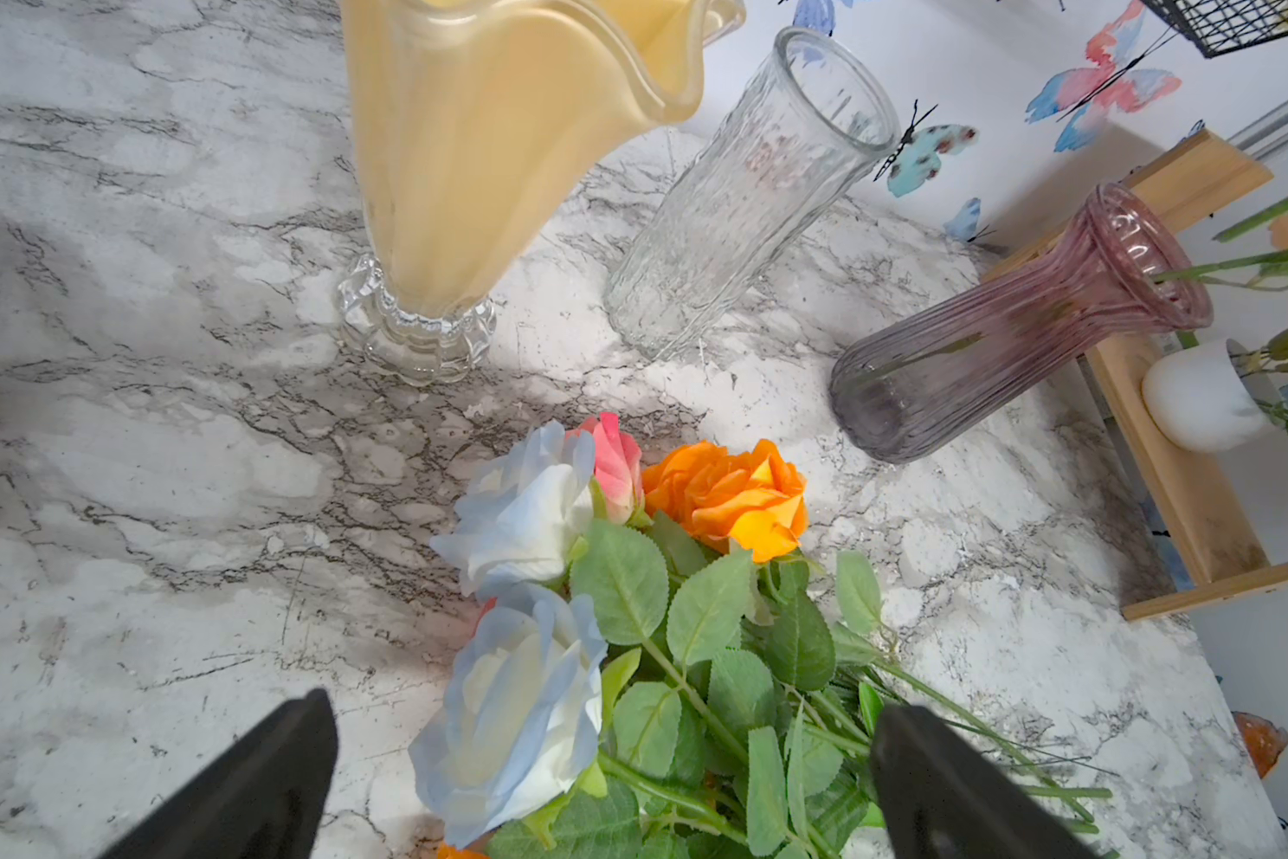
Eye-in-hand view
Which way should the camera turn, left or right, for the purple vase to leave the frame before whatever is at the centre of the current view does?

Left.

Using top-left origin pixel coordinates, which of the pale-blue-white rose at 504,748 or the purple vase has the maximum vertical coordinate?

The pale-blue-white rose.

Suppose a person claims the purple vase is closer to the lens than the pale-blue-white rose at 504,748. Is that person right or wrong?

Wrong.

If this photo were printed on thin paper, held up to a light and viewed from the back, on which side would the purple vase be: left or right?

Left.

Would the pale-blue-white rose at 504,748 lead if the pale-blue-white rose at 504,748 and the orange rose at 729,495 got reeled in toward the camera together?

Yes.

Tallying items from right to left across the image, does the orange rose at 729,495 get tallied before the pale-blue-white rose at 504,748?

Yes.

